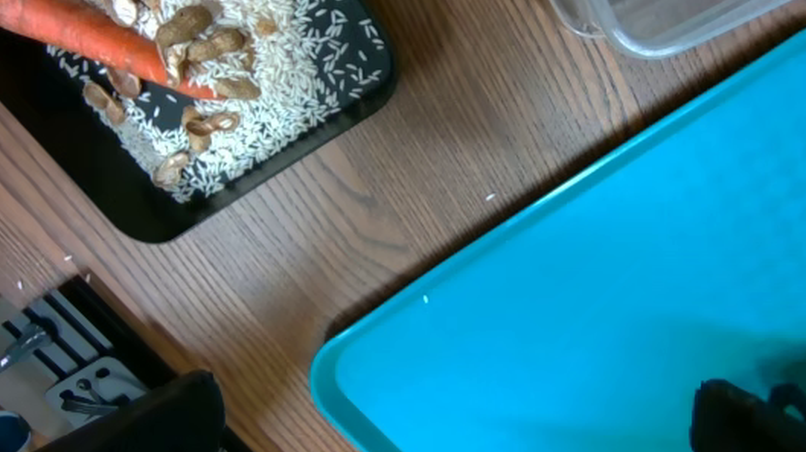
Q: How big is the sideways gap from the hand to the black tray seen at column 11, row 63, and which way? (in m)
A: left: 0.249
Q: How far off is the carrot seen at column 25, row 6 from the hand's fingertips? (in m)
A: 0.300
Q: Robot, how far forward along the gripper's pointing direction is the black tray seen at column 11, row 63 from your fingertips? (in m)
A: 0.213
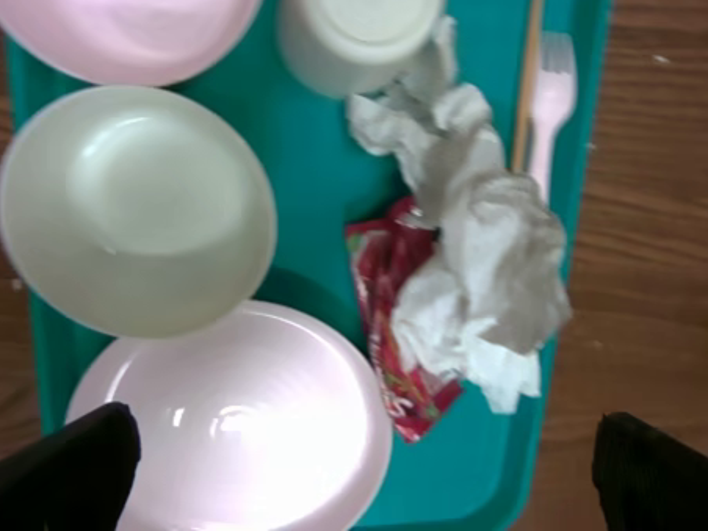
Q: How big is the sideways gap from the hand to the pale fork, and which way? (in m)
A: right: 0.104
Q: How far off is the white napkin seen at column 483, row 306 from the hand's fingertips? (in m)
A: 0.160
Q: Robot, how far forward along the gripper's pointing direction is the red wrapper from your fingertips? (in m)
A: 0.181
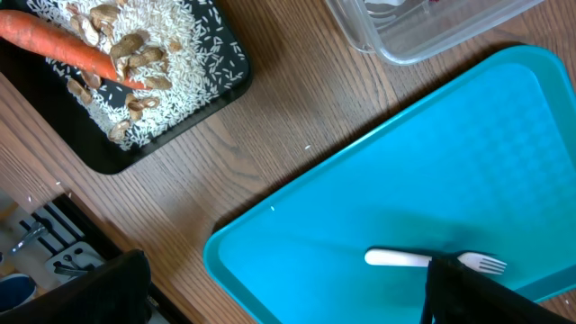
Q: How big is the sideways gap from the hand to the black tray seen at column 24, row 67, and which way? (in m)
A: left: 0.249
Q: How far off is the pale fork from the hand's fingertips? (in m)
A: 0.282
Q: Robot, how far forward along the gripper's pointing direction is the carrot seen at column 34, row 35 from your fingertips? (in m)
A: 0.198
